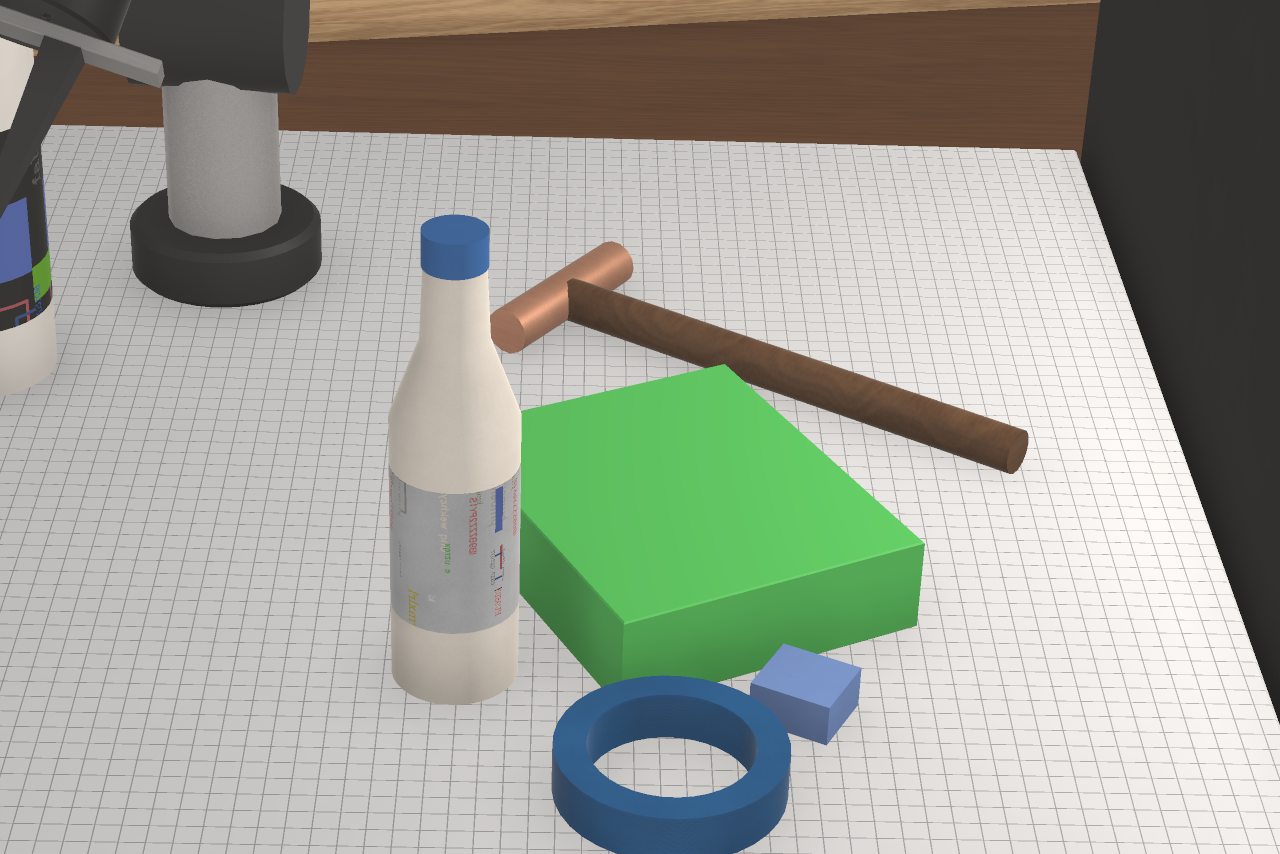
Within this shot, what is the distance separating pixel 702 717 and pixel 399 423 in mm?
193

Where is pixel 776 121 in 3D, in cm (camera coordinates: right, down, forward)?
(17.3, -38.8, 357.7)

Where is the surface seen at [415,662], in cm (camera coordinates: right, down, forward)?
(-10.4, 10.9, 130.5)

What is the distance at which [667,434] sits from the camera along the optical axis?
4.709 feet

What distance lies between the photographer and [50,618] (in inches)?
53.57

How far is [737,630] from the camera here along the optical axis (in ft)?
4.338

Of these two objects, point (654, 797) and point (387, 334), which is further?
point (387, 334)

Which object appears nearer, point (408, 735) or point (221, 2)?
point (408, 735)

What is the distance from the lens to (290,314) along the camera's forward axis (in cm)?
163.9

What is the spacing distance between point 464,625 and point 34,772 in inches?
7.98

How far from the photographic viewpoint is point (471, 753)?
127.8 centimetres

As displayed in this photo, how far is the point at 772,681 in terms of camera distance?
129.9cm

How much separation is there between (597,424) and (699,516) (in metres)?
0.100

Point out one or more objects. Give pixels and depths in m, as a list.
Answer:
- bottle [454, 485]: 1.250 m
- block [808, 692]: 1.292 m

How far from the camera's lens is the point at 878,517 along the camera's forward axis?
54.03 inches

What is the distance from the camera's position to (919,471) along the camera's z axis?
1508 mm

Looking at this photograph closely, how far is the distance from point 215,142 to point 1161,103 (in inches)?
21.58

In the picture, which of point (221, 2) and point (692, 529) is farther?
point (221, 2)
